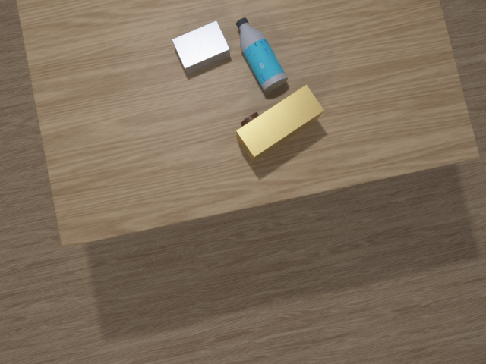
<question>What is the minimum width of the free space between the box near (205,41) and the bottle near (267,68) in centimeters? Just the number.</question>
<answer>2.9</answer>
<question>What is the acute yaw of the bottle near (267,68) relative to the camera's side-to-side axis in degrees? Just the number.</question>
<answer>62</answer>
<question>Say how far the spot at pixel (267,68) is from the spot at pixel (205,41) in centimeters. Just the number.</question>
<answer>17.1</answer>
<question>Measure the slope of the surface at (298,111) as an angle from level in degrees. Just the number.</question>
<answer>0</answer>
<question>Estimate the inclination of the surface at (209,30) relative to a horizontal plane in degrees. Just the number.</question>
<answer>0</answer>
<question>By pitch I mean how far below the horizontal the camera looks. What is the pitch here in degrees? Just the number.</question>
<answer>85</answer>
